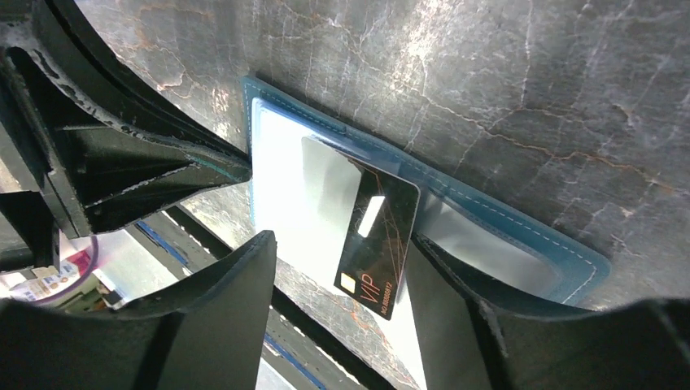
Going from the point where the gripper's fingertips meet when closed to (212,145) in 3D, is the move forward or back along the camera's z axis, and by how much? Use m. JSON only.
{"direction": "forward", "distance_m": 0.019}

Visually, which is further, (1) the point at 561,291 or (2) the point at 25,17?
(1) the point at 561,291

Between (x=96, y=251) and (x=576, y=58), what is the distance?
0.749 meters

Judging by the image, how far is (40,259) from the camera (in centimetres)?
13.2

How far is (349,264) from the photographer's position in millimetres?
169

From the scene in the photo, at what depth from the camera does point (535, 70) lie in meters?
0.095

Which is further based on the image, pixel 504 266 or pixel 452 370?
pixel 504 266

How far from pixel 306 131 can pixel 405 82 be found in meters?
0.048

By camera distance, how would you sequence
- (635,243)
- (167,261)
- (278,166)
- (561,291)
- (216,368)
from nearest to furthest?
(216,368), (635,243), (561,291), (278,166), (167,261)

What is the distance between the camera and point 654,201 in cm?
9.4

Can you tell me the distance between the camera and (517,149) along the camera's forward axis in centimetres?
10.9

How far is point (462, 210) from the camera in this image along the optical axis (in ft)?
0.434

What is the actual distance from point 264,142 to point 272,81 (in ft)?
0.090

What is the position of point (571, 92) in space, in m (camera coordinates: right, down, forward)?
(0.061, -0.028, 0.093)

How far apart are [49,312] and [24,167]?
92 millimetres

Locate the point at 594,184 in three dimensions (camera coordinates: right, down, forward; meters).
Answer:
(0.073, -0.004, 0.101)

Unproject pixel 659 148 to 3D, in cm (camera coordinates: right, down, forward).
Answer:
(8.0, -1.2, 8.8)

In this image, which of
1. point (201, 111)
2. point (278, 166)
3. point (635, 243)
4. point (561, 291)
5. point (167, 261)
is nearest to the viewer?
point (635, 243)

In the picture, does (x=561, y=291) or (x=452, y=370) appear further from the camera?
(x=561, y=291)

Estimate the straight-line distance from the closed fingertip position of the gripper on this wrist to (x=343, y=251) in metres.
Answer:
0.020

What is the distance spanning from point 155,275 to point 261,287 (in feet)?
1.355

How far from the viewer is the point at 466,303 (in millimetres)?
74

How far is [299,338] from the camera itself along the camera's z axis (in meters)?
0.290

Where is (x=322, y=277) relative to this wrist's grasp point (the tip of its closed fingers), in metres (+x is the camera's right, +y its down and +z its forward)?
(-0.010, 0.027, 0.041)

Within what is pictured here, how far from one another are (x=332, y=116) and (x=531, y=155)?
76mm

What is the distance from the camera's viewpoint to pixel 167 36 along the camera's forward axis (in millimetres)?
184

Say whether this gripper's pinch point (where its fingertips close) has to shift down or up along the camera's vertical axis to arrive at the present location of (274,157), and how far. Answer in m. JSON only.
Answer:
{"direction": "up", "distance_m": 0.036}
